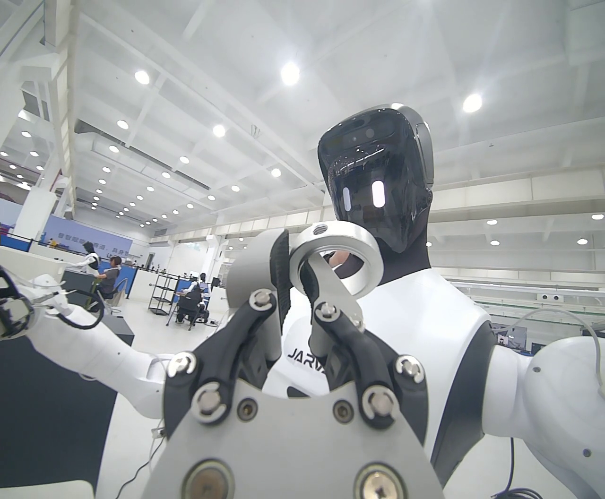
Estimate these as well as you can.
**Let me know the depth of the spot at x=129, y=436. Reply in plain English.**
Along the camera's viewing axis, the spot at x=129, y=436 is 5.0 feet out.

**Estimate depth: the spot at x=175, y=117. Reply in plain English.**
The z-distance from the camera to the spot at x=175, y=117 is 15.9 feet.

**From this vantage point, how far off is the spot at x=305, y=213? Reply in plain English.**
By my estimate, the spot at x=305, y=213 is 23.8 feet from the camera.

**If I'm looking through this camera, how far away is the spot at x=218, y=179? Reply in plain English.**
The camera sees the spot at x=218, y=179 at a depth of 21.5 feet.

**Going by depth from the camera, is the spot at x=221, y=6 the nearer one relative to the spot at x=441, y=213? Yes or no?**
yes

**What's the depth to the spot at x=275, y=49? Reply in plain English.**
From the lens, the spot at x=275, y=49 is about 11.6 feet away.

**Using depth, how far is the spot at x=129, y=436 from the spot at x=305, y=213? Reply in plain English.**
Taking depth into account, the spot at x=129, y=436 and the spot at x=305, y=213 are 21.2 feet apart.

**Could you work out the distance between the spot at x=275, y=49 and the spot at x=218, y=179? Reply in plain English.**
The straight-line distance between the spot at x=275, y=49 and the spot at x=218, y=179 is 12.4 feet.

